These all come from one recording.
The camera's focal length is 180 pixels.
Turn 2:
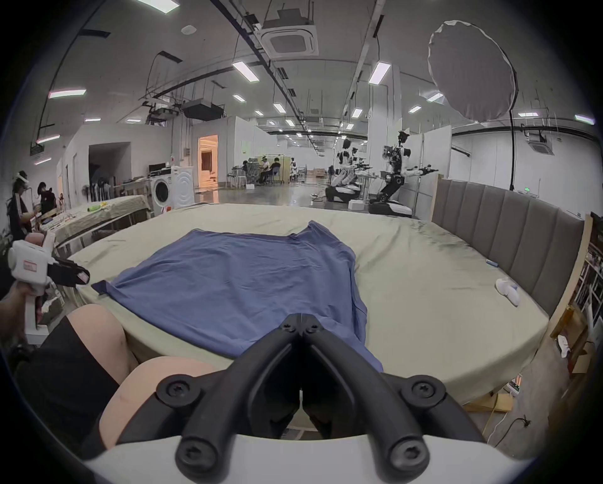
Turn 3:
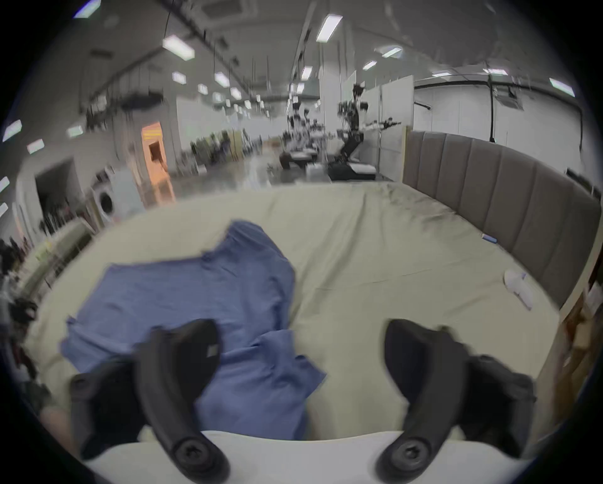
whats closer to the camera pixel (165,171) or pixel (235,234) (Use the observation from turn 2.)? pixel (235,234)
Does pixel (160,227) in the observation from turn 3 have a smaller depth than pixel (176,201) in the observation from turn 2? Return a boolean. True
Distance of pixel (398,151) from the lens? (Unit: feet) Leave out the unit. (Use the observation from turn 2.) 7.4
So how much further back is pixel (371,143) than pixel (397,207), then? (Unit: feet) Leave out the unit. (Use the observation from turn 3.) 8.4
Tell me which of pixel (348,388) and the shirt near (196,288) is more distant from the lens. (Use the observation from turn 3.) shirt near (196,288)
